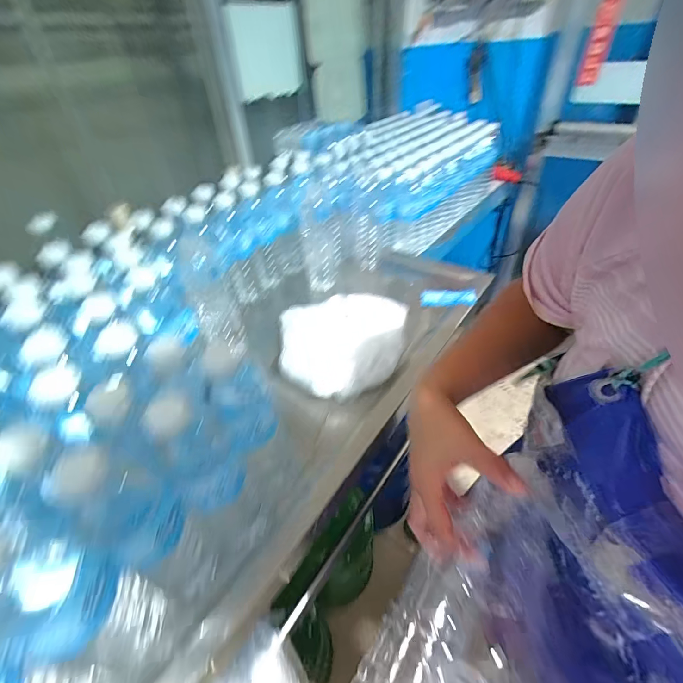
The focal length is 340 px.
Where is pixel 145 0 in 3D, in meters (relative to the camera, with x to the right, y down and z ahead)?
(-0.576, -1.001, 1.006)

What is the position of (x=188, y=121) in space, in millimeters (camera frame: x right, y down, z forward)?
(-378, -544, 844)

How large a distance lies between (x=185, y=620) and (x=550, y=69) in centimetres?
163.3

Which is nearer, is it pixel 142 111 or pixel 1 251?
pixel 142 111

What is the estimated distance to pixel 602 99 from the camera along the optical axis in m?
1.09

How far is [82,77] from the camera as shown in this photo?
74.6 centimetres

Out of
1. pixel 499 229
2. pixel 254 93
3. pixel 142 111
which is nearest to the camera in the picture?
pixel 142 111

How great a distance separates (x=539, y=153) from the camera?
46.93 inches

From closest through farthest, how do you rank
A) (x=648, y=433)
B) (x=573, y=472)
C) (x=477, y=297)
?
(x=648, y=433)
(x=573, y=472)
(x=477, y=297)

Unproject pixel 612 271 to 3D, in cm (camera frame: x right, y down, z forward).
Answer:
(16.7, -4.3, 21.0)

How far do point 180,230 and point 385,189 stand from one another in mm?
448

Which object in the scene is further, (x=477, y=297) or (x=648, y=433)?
(x=477, y=297)

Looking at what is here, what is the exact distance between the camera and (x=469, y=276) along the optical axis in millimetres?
721

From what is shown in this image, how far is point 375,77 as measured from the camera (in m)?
1.23

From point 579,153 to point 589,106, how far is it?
13.3 centimetres

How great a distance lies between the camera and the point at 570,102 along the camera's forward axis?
1.09 metres

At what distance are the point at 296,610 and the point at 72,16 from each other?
1.11 metres

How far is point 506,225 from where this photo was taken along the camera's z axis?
1.48 m

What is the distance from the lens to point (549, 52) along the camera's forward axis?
3.617ft

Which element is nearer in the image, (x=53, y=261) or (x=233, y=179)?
(x=53, y=261)

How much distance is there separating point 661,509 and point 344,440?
33.6 cm

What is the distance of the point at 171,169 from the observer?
1.00 metres

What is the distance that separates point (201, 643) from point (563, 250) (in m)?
0.46
